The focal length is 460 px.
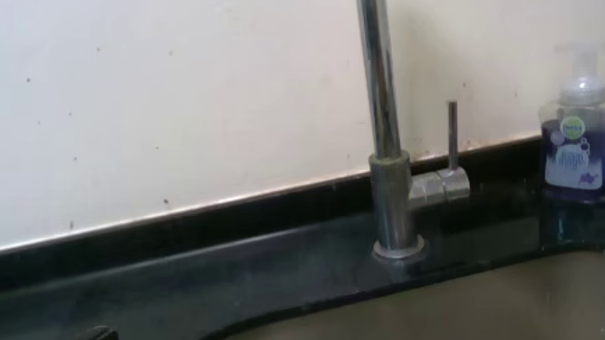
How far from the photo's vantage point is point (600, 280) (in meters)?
0.395

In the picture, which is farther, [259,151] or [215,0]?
[259,151]

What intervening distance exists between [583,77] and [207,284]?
44.4 centimetres

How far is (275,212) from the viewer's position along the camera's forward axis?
1.684 feet

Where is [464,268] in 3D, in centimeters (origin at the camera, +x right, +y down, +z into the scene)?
(14.8, 8.9, 39.8)

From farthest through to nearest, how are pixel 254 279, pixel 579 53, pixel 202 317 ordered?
pixel 579 53, pixel 254 279, pixel 202 317

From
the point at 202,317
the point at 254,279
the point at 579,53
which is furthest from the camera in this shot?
the point at 579,53

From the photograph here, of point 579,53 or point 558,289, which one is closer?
point 558,289

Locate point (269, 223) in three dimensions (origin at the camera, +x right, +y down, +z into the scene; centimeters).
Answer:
(-3.6, 6.1, 51.6)

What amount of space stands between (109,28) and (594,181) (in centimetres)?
51.6

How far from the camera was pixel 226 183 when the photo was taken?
0.513 meters

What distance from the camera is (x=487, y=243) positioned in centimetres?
42.5

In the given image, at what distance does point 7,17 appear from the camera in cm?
44.1

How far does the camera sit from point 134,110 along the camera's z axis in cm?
47.8

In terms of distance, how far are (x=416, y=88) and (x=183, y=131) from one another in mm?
257

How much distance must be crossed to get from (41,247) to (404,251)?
1.243 feet

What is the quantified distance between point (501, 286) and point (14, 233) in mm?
500

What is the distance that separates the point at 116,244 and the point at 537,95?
0.513m

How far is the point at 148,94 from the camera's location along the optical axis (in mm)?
474

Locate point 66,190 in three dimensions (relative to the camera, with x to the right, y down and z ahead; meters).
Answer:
(-0.244, 0.022, 0.496)

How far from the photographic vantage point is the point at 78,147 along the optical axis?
483mm

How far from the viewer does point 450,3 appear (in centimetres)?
48.9
